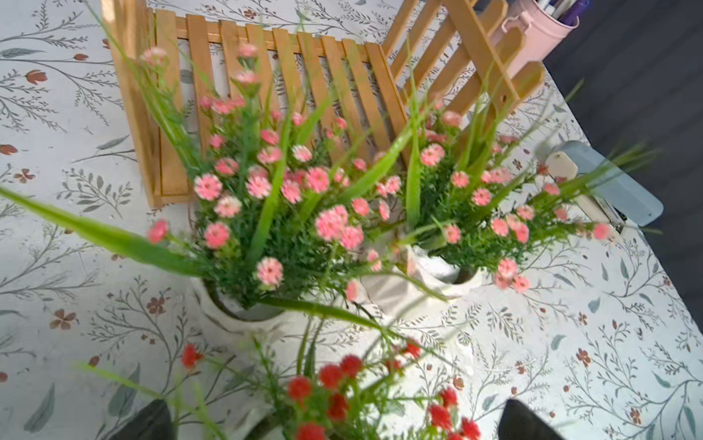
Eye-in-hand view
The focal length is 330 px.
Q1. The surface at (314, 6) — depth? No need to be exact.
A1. 48 centimeters

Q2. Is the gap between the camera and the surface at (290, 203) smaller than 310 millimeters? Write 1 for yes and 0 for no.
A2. 1

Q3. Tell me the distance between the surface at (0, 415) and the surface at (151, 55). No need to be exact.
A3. 22 centimeters

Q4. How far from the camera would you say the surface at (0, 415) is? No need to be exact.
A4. 19 centimeters

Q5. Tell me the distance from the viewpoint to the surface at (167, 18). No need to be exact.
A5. 34 centimeters

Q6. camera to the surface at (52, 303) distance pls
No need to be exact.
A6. 22 centimeters

